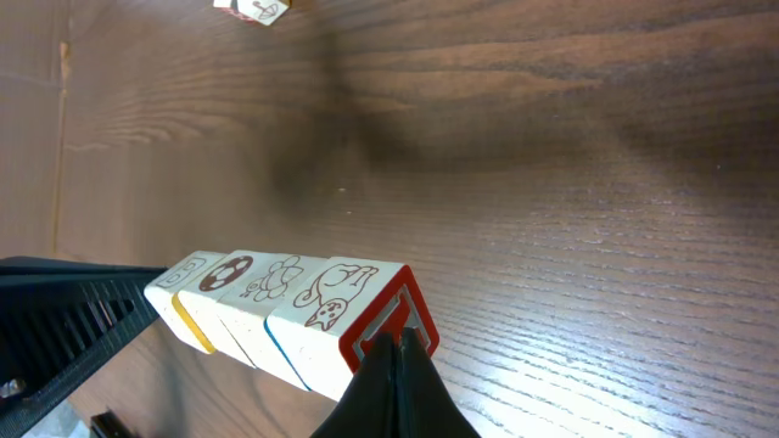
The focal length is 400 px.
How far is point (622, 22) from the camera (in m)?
0.172
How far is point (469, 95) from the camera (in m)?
0.218
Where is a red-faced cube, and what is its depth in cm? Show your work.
Pixel: (358, 299)
Edges: (284, 353), (418, 289)
Size in pixels = √((418 − 284)² + (353 − 289)²) = 148 px
True size ≈ 4.1 cm
Depth = focal length × true size ÷ size in pixels = 400 × 4.1 ÷ 148 = 11.1 cm
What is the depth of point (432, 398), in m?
0.062
